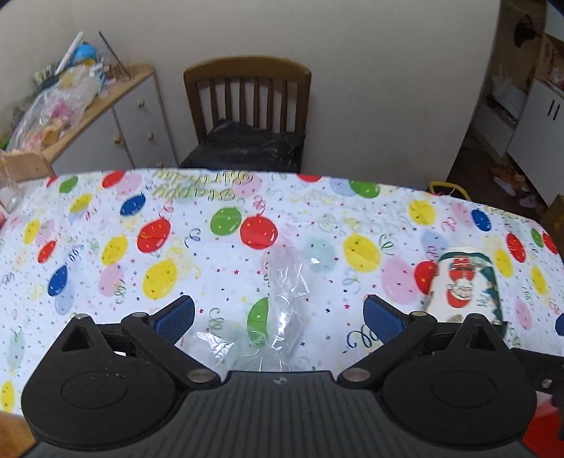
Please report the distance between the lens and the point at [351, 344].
Approx. 21.0 cm.
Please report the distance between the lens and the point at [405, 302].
Approx. 23.2 cm.
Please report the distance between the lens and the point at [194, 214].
Approx. 30.4 cm.
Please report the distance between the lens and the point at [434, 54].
Approx. 65.3 cm.
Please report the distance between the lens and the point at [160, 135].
Approx. 90.2 cm.
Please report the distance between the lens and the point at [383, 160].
Approx. 104.0 cm.
